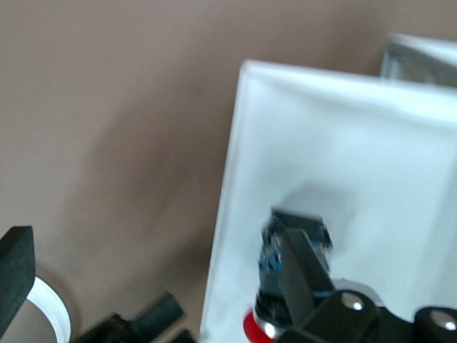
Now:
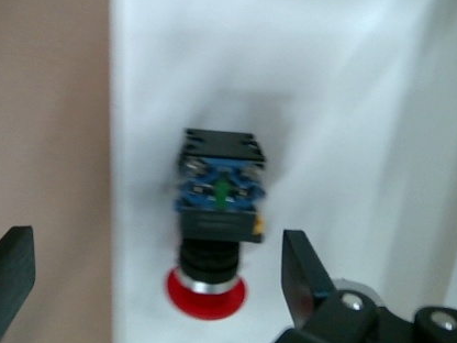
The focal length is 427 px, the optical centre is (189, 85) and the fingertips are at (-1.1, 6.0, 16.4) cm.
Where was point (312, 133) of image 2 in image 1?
[368, 225]
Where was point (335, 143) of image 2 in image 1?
[386, 233]
